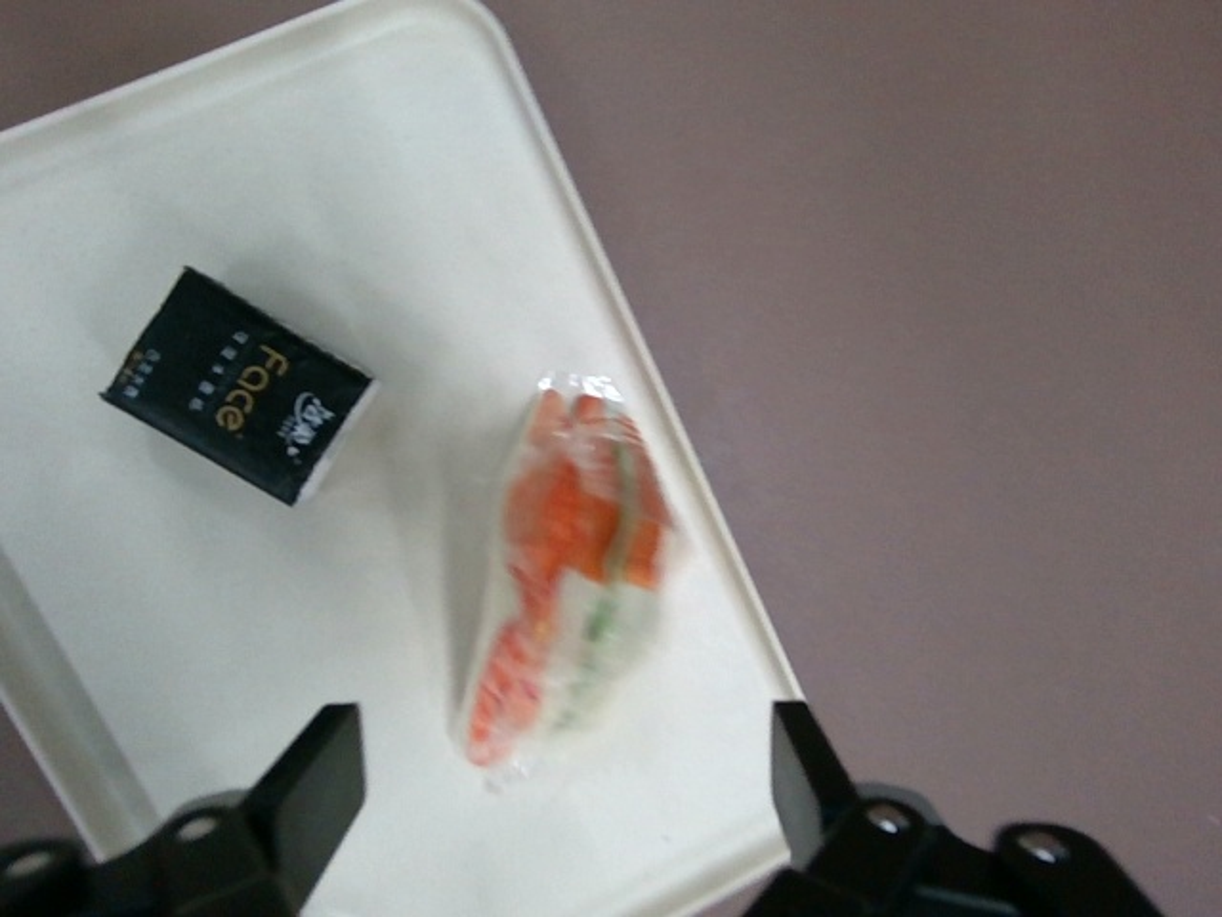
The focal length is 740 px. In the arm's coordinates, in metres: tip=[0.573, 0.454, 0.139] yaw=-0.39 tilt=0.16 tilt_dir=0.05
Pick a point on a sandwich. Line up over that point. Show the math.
Sandwich: at (571, 572)
Going straight down, the gripper lands at: (559, 634)
Gap right in the picture: about 0.004 m
Gap up in the picture: about 0.020 m
Picture right, in the arm's axes = (cos(yaw), sin(yaw)) = (cos(-0.39), sin(-0.39)) = (0.925, -0.380)
Picture up, in the arm's axes = (-sin(yaw), cos(yaw)) = (0.380, 0.925)
Move = gap right * picture right + gap up * picture up = 0.004 * (0.925, -0.380) + 0.020 * (0.380, 0.925) = (0.011, 0.017) m
Target = tip + move = (0.573, 0.454) + (0.011, 0.017) = (0.584, 0.471) m
Length of the move = sqrt(0.011^2 + 0.017^2) = 0.02025 m
Lined up before moving (within 0.02 m)? 0.02025 >= 0.02, so no
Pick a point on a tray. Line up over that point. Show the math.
Tray: at (380, 251)
Going straight down, the gripper lands at: (559, 634)
Gap right in the picture: about -0.060 m
Gap up in the picture: about 0.128 m
Picture right, in the arm's axes = (cos(yaw), sin(yaw)) = (cos(-0.39), sin(-0.39)) = (0.925, -0.380)
Picture up, in the arm's axes = (-sin(yaw), cos(yaw)) = (0.380, 0.925)
Move = gap right * picture right + gap up * picture up = -0.060 * (0.925, -0.380) + 0.128 * (0.380, 0.925) = (-0.007, 0.141) m
Target = tip + move = (0.573, 0.454) + (-0.007, 0.141) = (0.566, 0.595) m
Length of the move = sqrt((-0.007)^2 + 0.141^2) = 0.141 m
Lined up before moving (within 0.02 m)? 0.141 >= 0.02, so no
